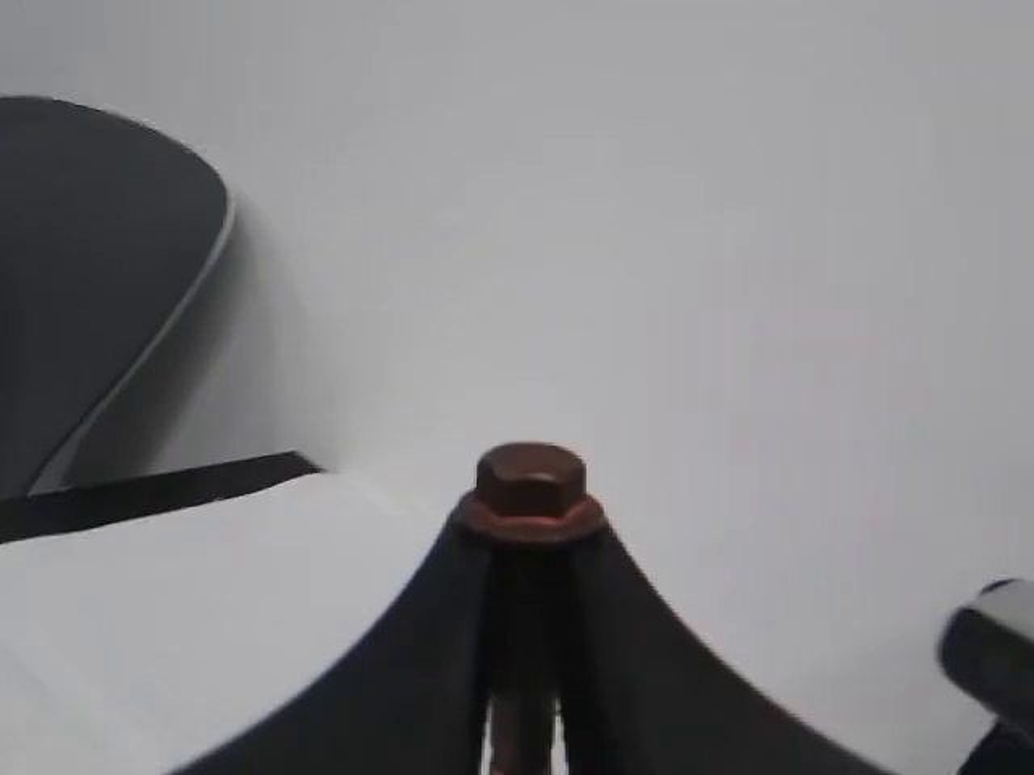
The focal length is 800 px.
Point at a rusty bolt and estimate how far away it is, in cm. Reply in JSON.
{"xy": [525, 480], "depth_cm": 10.3}
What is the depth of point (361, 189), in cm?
83.4
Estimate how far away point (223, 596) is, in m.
0.593
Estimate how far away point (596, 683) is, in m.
0.079
